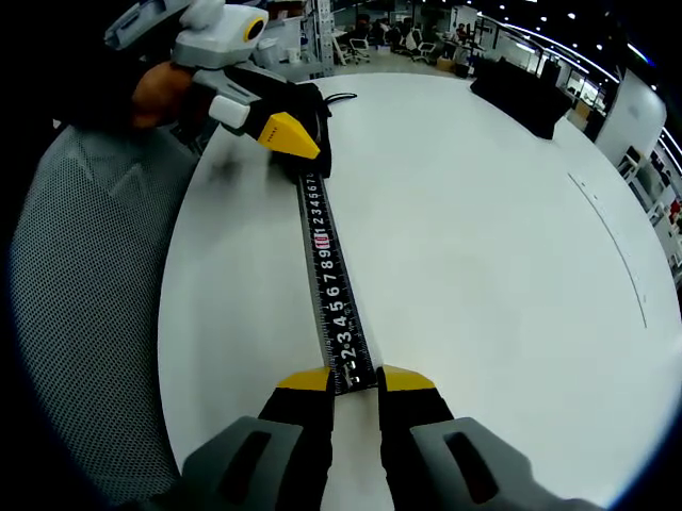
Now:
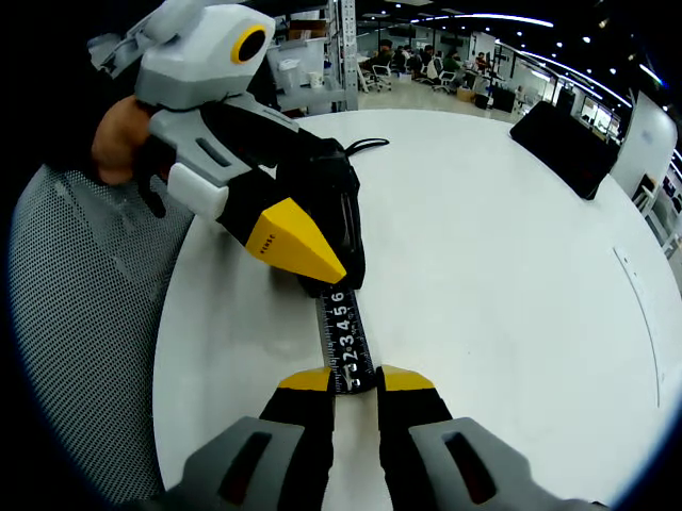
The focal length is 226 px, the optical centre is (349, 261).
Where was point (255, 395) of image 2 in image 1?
[255, 251]
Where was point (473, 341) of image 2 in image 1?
[422, 204]
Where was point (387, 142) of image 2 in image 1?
[355, 95]
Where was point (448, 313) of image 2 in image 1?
[400, 187]
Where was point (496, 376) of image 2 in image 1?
[446, 228]
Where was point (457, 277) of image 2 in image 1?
[407, 168]
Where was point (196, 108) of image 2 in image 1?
[221, 68]
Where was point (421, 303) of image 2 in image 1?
[379, 182]
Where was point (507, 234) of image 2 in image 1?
[453, 148]
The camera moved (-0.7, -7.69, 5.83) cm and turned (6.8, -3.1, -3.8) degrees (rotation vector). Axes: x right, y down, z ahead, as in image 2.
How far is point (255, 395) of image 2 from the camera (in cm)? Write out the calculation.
In image 1: (255, 251)
Lens distortion: too large to triangulate
Estimated depth ≈ 11.5 cm
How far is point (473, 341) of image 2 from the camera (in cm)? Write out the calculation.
In image 1: (422, 204)
Lens distortion: too large to triangulate
Estimated depth ≈ 12.9 cm
